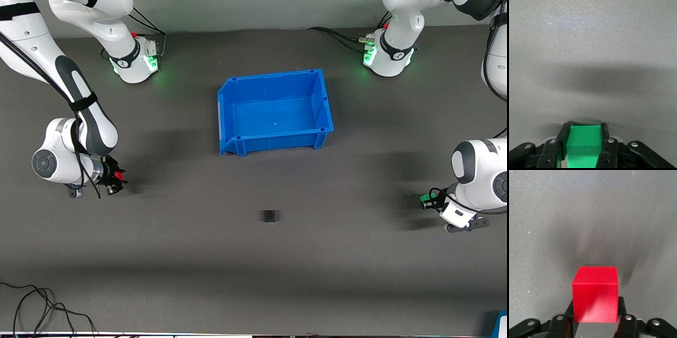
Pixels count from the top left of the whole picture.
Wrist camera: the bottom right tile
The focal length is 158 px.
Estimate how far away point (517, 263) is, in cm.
15.3
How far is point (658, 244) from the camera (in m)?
0.179
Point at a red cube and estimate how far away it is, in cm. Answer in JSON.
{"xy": [595, 294], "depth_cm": 12.3}
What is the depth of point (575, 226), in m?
0.156
